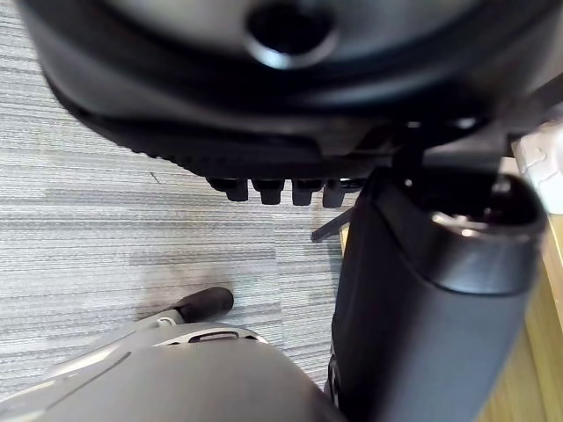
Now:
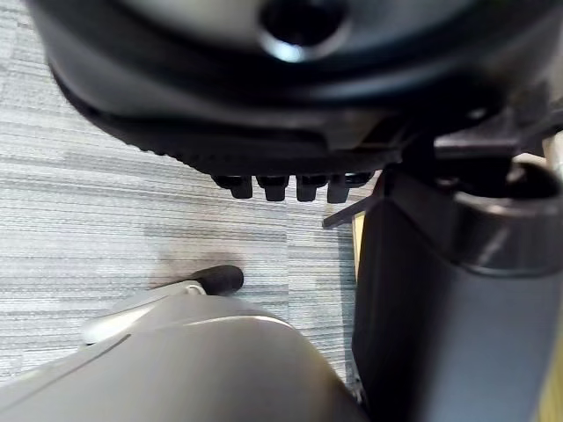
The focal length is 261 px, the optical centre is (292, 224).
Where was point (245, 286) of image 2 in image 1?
[236, 307]
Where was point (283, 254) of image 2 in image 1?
[273, 271]
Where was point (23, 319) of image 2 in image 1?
[10, 361]
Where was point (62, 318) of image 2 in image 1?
[49, 357]
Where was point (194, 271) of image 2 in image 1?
[183, 297]
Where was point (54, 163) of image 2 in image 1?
[36, 200]
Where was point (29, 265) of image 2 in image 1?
[14, 305]
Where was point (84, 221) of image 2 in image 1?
[67, 256]
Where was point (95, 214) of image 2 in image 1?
[78, 248]
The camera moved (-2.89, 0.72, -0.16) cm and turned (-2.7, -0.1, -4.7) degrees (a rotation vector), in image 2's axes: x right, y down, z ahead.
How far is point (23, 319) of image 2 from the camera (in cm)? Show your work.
In image 1: (10, 361)
Lens distortion: too large to triangulate
Depth by eye ≈ 42.3 cm
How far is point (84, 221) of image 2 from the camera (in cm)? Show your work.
In image 1: (67, 256)
Lens distortion: small
With the camera's turn undone = (67, 256) rotated by (2.7, 0.1, 4.7) degrees = (67, 225)
Parallax in x = 67 - 84 = -17 px
Pixels from centre = 67 - 292 = -225 px
Depth = (focal length * move right - pixels from centre * move ahead) / parallax = (261 * (-2.89) - (-225) * (-0.16)) / (-17) = (-754.29 - 36) / (-17) = -790.29 / (-17) = 46.5 cm
